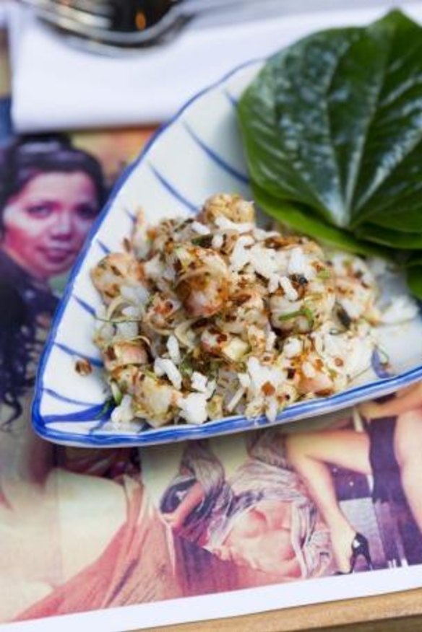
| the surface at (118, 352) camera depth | 57.6 cm |
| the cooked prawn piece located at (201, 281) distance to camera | 56.1 cm |
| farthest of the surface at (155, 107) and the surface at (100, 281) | the surface at (155, 107) |
